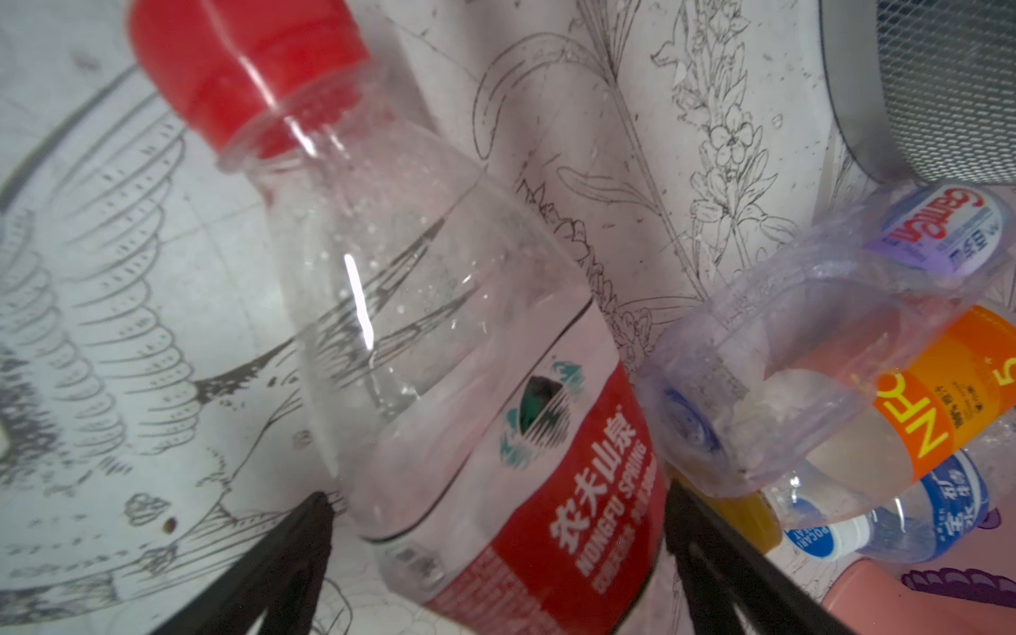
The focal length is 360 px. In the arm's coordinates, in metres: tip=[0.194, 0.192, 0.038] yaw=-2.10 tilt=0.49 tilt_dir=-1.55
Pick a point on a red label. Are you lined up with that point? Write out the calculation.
Red label: pixel (549, 495)
Where the gripper would land: (501, 515)
Gap right in the image ≈ 0.005 m
Gap up in the image ≈ 0.015 m
Image right, in the arm's axes = (cos(yaw), sin(yaw)) = (cos(-2.10), sin(-2.10)) = (-0.505, -0.863)
Image up, in the arm's axes = (-sin(yaw), cos(yaw)) = (0.863, -0.505)
Move = gap right × image right + gap up × image up = 0.005 × (-0.505, -0.863) + 0.015 × (0.863, -0.505) = (0.010, -0.012) m
New position = tip + move = (0.194, 0.192) + (0.010, -0.012) = (0.204, 0.180) m
Distance to move = √(0.010² + (-0.012)²) = 0.016 m
Lined up (within 0.02 m)? 0.016 < 0.02, so yes
